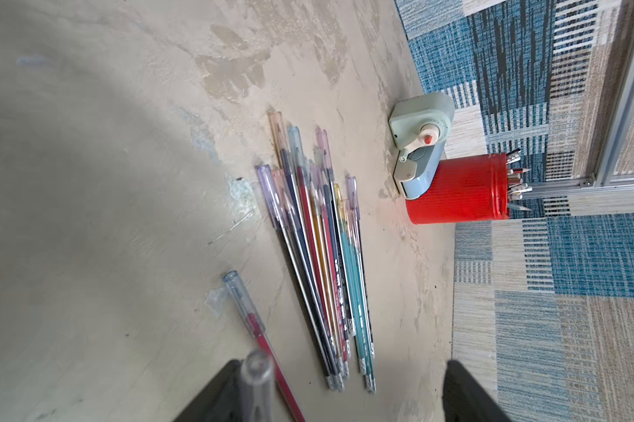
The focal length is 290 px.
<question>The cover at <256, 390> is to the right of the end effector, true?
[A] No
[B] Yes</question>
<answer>A</answer>
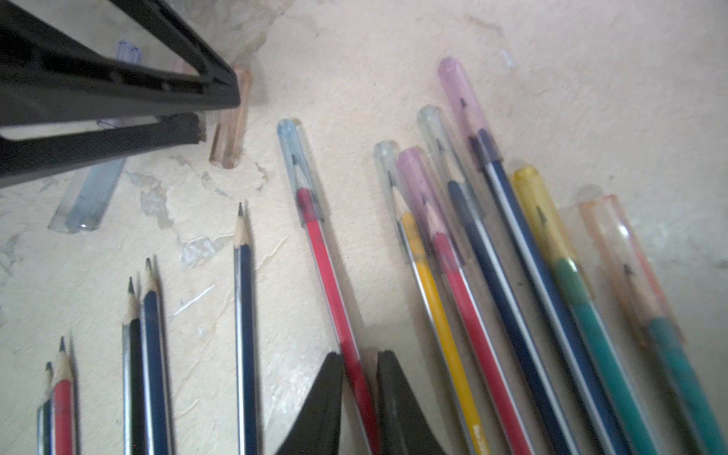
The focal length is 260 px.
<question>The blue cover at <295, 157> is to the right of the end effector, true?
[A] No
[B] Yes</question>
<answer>A</answer>
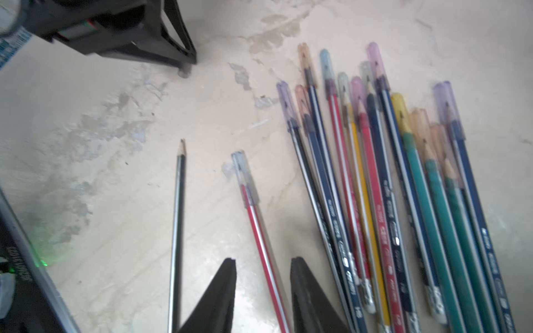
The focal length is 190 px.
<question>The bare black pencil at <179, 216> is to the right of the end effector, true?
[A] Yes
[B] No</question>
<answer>B</answer>
